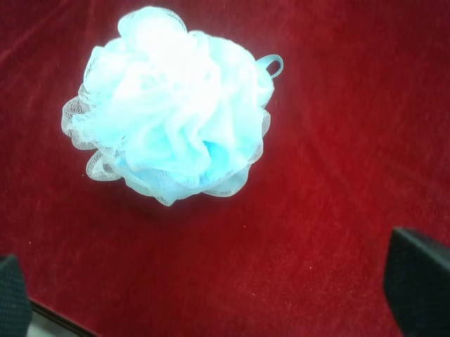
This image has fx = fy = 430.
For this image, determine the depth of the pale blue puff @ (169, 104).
I'd estimate 0.269 m.
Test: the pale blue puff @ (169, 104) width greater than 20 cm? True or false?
false
